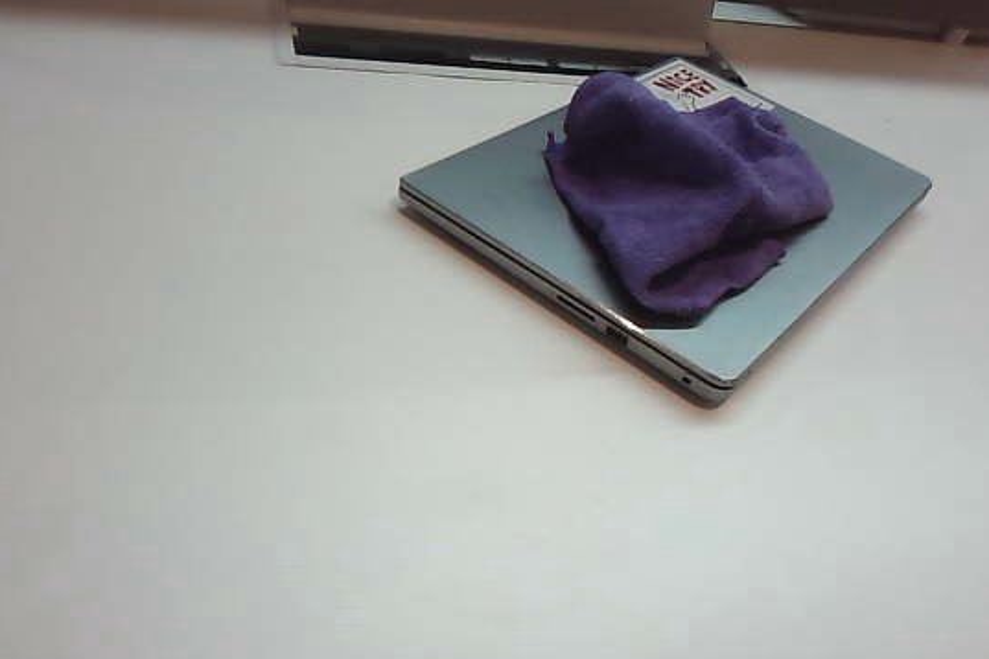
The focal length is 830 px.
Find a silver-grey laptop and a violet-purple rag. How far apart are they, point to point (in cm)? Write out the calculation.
Silver-grey laptop: at (488, 194), depth ≈ 49.1 cm
Violet-purple rag: at (686, 197), depth ≈ 45.4 cm
Difference in the image plane ≈ 10.9 cm
Depth difference = 49.1 − 45.4 = 3.7 cm
Distance = √(difference in the image plane² + depth difference²) = √(10.9² + 3.7²) = 11.5 cm
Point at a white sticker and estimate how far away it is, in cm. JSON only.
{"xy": [678, 83], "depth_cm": 64.8}
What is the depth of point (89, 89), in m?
0.527
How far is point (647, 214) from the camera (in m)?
0.452
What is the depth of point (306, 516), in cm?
33.7
